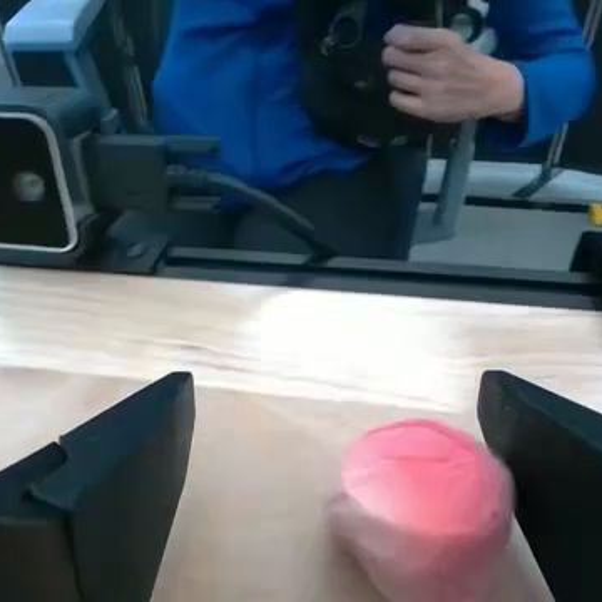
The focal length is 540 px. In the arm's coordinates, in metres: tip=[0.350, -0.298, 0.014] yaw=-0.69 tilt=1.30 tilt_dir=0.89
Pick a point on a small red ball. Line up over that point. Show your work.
Small red ball: at (423, 492)
Going straight down, the gripper lands at: (342, 451)
Gap right in the image ≈ 0.012 m
Gap up in the image ≈ -0.027 m
Image right, in the arm's axes = (cos(yaw), sin(yaw)) = (cos(-0.69), sin(-0.69)) = (0.771, -0.637)
Image up, in the arm's axes = (-sin(yaw), cos(yaw)) = (0.637, 0.771)
Move = gap right · image right + gap up · image up = 0.012 · (0.771, -0.637) + (-0.027) · (0.637, 0.771) = (-0.008, -0.028) m
New position = tip + move = (0.350, -0.298) + (-0.008, -0.028) = (0.342, -0.326) m
Distance to move = √((-0.008)² + (-0.028)²) = 0.029 m
Lined up to begin with (within 0.02 m)? 0.029 ≥ 0.02, so no
